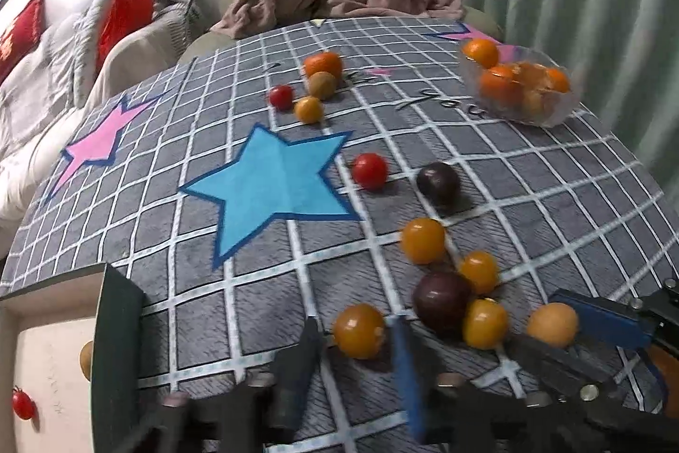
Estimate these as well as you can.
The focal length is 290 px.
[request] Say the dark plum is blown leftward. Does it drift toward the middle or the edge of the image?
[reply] the middle
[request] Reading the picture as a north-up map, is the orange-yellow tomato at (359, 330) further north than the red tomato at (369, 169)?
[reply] no
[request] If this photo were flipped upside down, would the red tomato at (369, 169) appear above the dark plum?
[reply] no
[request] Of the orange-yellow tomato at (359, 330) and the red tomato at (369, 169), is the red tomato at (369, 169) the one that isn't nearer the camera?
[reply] yes
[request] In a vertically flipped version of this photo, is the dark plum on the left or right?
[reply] right
